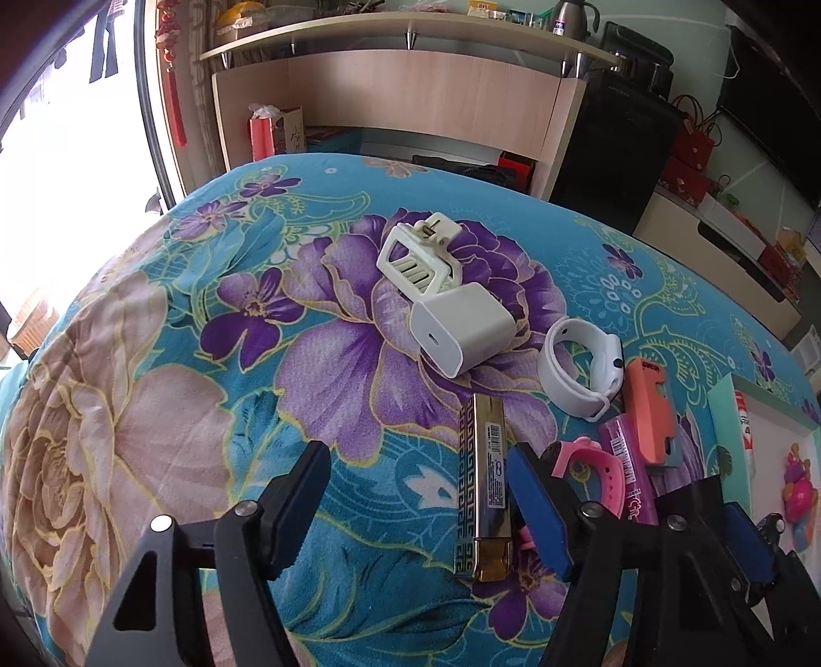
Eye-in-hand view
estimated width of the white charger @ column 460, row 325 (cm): 5
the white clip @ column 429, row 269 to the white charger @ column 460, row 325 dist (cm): 5
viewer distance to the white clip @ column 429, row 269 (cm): 18
